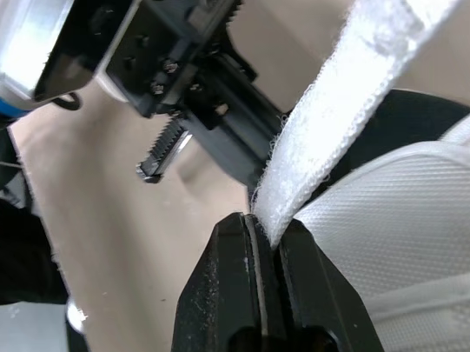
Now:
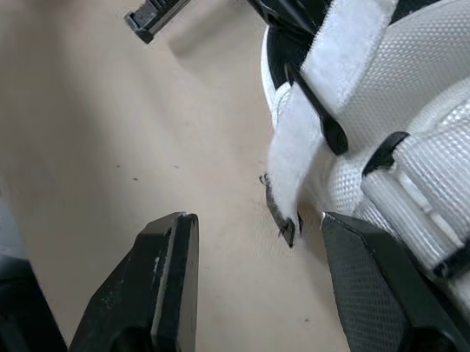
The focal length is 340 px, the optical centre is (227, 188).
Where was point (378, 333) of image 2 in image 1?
on the gripper
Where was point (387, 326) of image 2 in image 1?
on the gripper
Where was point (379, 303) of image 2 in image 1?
on the gripper
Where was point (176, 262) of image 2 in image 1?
on the gripper
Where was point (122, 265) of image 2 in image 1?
on the gripper
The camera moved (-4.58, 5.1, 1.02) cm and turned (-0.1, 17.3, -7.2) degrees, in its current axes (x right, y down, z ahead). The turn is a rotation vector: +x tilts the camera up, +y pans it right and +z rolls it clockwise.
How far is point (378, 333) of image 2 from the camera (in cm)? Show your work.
Match in image 1: it moves with the camera, so can't triangulate
Depth by eye ≈ 6.7 cm
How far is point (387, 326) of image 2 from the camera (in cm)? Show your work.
Match in image 1: it moves with the camera, so can't triangulate
Depth by eye ≈ 6.3 cm
